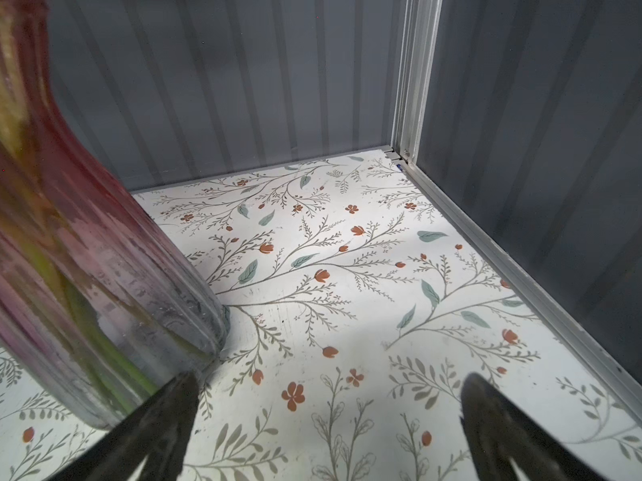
**Question:** Camera-to-point at [626, 168] range?
(1) 7.8 inches (2) 13.4 inches
**Answer:** (1) 7.8 inches

**Question:** The point at [445, 360] vs the point at [124, 292], which is nearer the lens?
(1) the point at [124, 292] (2) the point at [445, 360]
**Answer:** (1) the point at [124, 292]

**Question:** Quick one: depth of the point at [492, 324]?
(1) 5.4 inches (2) 8.8 inches
**Answer:** (2) 8.8 inches

**Question:** Tell me the distance from the viewpoint to the point at [159, 318].
(1) 6.2 inches (2) 3.7 inches (3) 10.3 inches (4) 2.2 inches
**Answer:** (1) 6.2 inches

**Question:** What is the depth value of the point at [291, 320]?
(1) 1.0 inches (2) 2.1 inches (3) 9.4 inches (4) 4.5 inches
**Answer:** (3) 9.4 inches

**Question:** Give me the range from the camera to the point at [292, 310].
(1) 5.0 inches (2) 2.6 inches (3) 9.7 inches
**Answer:** (3) 9.7 inches

**Question:** Kindly provide the distance between the point at [626, 168] and the point at [492, 324].
(1) 3.7 inches (2) 2.4 inches (3) 5.9 inches
**Answer:** (3) 5.9 inches

